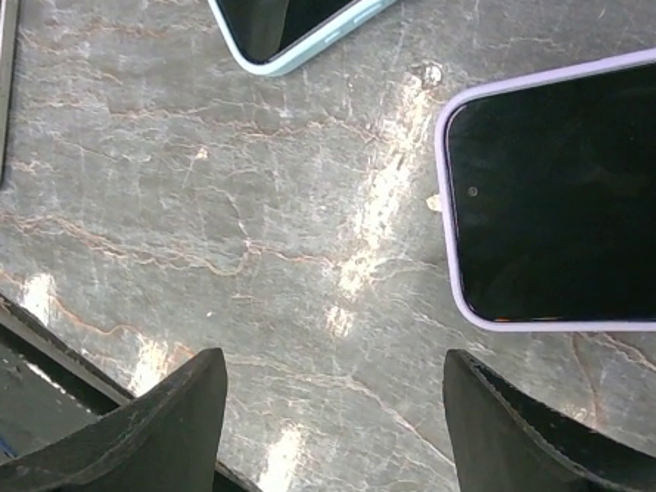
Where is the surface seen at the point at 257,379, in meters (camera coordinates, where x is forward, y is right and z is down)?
(0.239, -0.030, 0.056)

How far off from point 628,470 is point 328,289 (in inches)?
5.99

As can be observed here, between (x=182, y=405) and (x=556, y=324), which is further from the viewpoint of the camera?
(x=556, y=324)

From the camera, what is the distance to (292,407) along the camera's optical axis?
233 millimetres

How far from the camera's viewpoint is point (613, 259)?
0.526 feet

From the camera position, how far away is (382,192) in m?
0.202

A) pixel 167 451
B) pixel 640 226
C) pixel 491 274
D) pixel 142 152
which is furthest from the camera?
pixel 142 152

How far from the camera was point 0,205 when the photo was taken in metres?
0.297

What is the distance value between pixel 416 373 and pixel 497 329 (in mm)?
39

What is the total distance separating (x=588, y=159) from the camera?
0.159 metres

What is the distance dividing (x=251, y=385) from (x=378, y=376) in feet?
0.194

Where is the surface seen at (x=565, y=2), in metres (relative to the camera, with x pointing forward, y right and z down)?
(0.168, 0.068, -0.070)

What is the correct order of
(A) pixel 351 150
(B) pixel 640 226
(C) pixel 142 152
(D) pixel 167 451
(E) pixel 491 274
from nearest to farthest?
1. (D) pixel 167 451
2. (B) pixel 640 226
3. (E) pixel 491 274
4. (A) pixel 351 150
5. (C) pixel 142 152

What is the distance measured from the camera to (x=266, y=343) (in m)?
0.234

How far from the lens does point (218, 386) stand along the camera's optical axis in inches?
5.47

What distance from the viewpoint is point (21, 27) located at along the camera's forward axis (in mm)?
269

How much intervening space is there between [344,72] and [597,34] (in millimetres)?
80

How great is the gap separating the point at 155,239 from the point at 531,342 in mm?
160

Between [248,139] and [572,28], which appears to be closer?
[572,28]

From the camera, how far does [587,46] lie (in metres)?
0.167

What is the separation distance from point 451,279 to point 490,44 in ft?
0.240

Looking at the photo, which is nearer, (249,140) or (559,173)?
(559,173)

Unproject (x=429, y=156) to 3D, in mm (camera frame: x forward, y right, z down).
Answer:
(192, 34, -29)
